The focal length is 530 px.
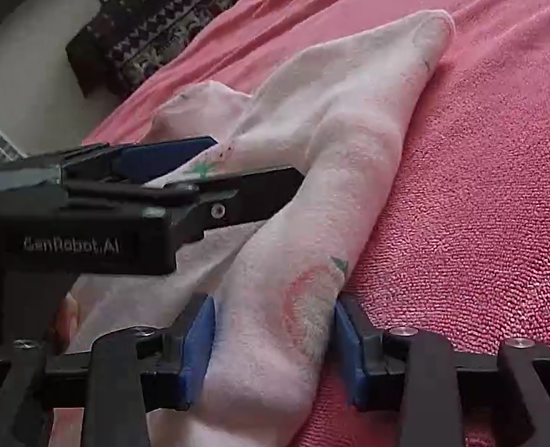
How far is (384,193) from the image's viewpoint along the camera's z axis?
194 mm

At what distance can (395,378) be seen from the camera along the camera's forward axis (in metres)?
0.10

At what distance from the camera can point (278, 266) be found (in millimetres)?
168

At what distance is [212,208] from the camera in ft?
0.67

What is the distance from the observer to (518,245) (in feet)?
0.48

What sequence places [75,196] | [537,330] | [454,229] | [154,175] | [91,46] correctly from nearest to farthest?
[537,330], [454,229], [75,196], [154,175], [91,46]

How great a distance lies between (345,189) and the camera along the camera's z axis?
187 mm

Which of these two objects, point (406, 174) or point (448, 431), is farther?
point (406, 174)

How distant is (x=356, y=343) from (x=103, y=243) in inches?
4.00

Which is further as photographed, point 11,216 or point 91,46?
point 91,46

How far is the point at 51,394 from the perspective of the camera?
8.8 centimetres

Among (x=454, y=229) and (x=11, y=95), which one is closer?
(x=454, y=229)

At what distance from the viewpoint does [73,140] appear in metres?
1.64

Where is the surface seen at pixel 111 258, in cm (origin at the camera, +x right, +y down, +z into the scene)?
(-5.6, 1.2, 17.8)

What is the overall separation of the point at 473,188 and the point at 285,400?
0.320 ft

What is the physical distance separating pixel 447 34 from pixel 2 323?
9.51 inches

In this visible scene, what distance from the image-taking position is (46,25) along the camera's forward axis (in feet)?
5.06

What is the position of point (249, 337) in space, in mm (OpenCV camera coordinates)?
(-7, 33, 151)

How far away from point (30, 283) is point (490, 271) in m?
0.18

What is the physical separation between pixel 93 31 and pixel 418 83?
4.609ft

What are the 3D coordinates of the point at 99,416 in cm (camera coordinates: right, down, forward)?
(-2.5, 2.8, 7.1)

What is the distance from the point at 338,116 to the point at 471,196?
0.219 feet

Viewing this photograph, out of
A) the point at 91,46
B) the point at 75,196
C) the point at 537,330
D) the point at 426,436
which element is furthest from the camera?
the point at 91,46
